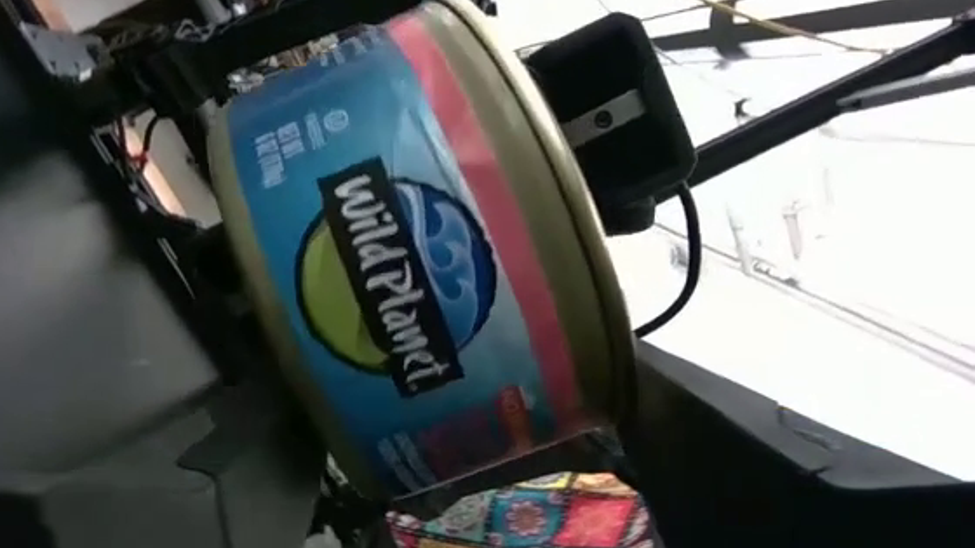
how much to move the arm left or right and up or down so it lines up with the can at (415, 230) left 11 mm; up 30 mm
